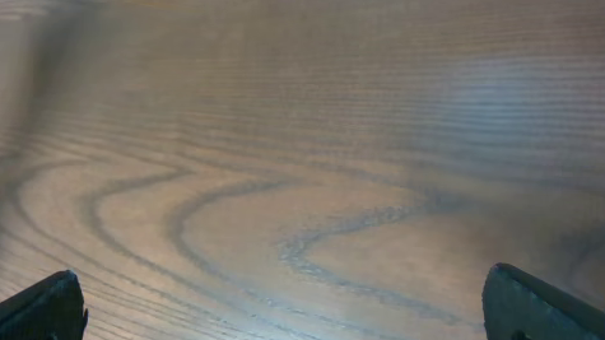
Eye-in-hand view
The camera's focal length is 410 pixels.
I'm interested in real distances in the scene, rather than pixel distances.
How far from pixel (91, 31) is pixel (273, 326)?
36.8 centimeters

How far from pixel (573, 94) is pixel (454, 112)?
6.1 centimeters

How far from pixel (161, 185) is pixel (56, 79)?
21.1 centimeters

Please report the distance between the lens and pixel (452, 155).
24.6 centimeters

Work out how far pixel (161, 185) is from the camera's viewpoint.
31.8 centimeters

